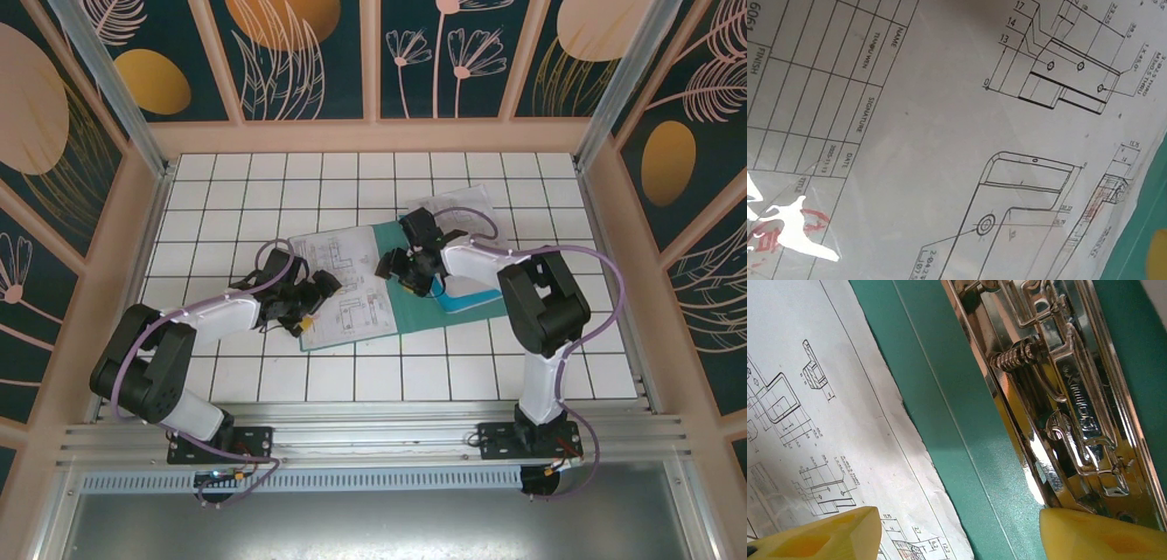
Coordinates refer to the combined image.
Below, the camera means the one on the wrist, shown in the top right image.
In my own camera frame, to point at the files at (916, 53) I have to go up.
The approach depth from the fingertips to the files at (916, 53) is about 1.0 inches.
